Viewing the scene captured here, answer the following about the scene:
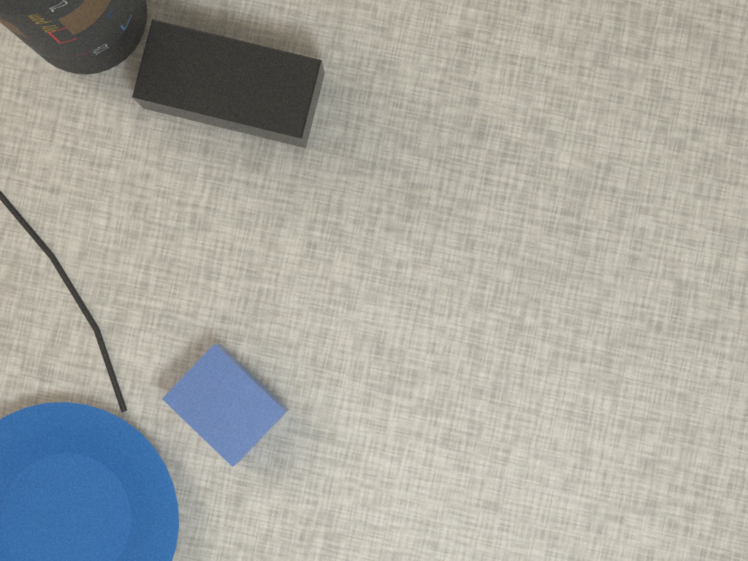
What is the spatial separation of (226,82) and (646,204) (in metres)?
0.263

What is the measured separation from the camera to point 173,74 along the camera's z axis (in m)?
0.805

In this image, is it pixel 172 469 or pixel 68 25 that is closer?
pixel 68 25

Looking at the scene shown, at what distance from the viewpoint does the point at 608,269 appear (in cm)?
83.5

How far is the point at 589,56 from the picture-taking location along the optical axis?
84.2 cm

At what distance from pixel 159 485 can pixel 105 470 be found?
0.123ft

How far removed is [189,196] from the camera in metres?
0.841

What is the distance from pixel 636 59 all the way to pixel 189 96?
0.271 metres

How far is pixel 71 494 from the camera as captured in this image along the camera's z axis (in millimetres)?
829

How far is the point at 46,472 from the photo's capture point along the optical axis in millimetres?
829

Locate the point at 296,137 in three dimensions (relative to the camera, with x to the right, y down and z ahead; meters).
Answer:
(-0.045, -0.083, 0.803)

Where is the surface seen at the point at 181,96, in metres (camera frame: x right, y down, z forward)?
(-0.112, -0.107, 0.804)

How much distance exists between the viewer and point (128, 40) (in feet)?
2.706

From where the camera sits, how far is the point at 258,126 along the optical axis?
0.802m

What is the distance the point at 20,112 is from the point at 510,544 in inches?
15.61
